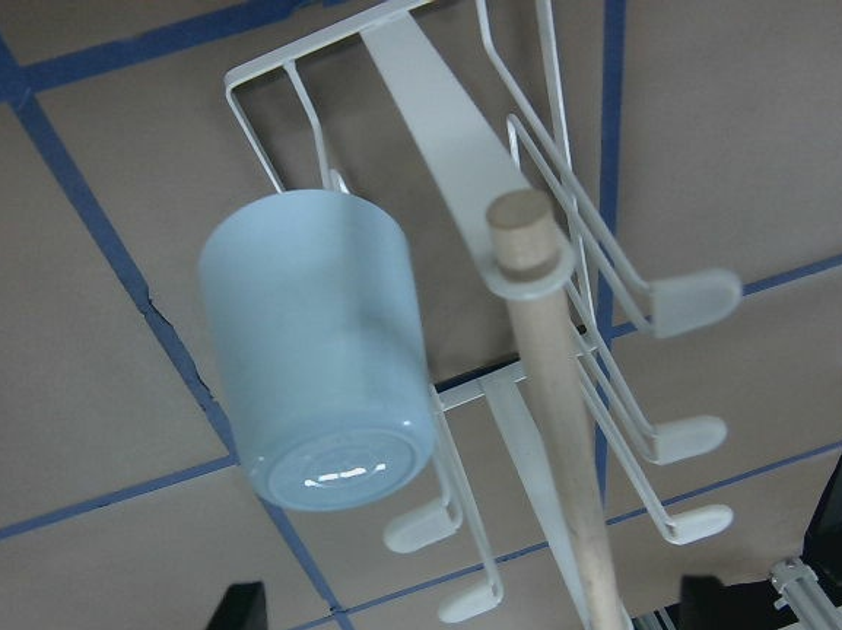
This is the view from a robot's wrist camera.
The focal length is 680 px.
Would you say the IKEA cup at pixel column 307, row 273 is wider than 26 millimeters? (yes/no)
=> yes
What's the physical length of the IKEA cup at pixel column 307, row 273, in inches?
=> 3.8 inches
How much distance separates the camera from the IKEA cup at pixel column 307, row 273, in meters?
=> 0.190 meters
